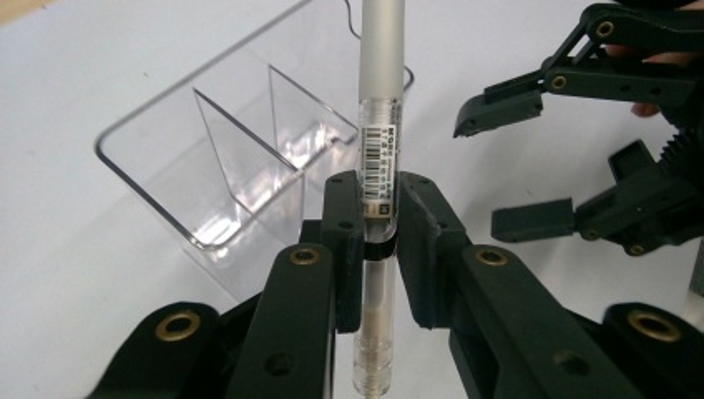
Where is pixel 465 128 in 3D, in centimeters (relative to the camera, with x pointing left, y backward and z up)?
(-5.4, -17.1, 3.4)

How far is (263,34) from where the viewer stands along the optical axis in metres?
0.16

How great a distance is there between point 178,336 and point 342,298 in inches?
1.44

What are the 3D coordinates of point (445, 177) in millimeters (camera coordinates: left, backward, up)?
(-68, -262, 17)

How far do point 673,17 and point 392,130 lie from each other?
128 millimetres

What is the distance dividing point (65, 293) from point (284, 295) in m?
0.20

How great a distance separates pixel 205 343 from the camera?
0.183ft

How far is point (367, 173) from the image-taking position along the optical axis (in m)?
0.10

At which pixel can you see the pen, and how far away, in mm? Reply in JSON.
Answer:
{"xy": [379, 125], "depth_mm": 96}

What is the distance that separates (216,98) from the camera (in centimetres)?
15.9

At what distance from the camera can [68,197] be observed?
0.710 feet

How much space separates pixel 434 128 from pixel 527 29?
0.575 ft

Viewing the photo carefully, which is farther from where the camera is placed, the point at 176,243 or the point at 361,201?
the point at 176,243

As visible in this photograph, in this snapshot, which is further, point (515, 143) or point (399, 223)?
point (515, 143)

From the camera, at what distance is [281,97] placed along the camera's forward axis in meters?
0.20

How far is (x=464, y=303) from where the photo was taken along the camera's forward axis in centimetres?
7.6

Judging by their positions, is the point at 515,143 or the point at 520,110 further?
the point at 515,143

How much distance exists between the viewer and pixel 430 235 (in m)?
0.08
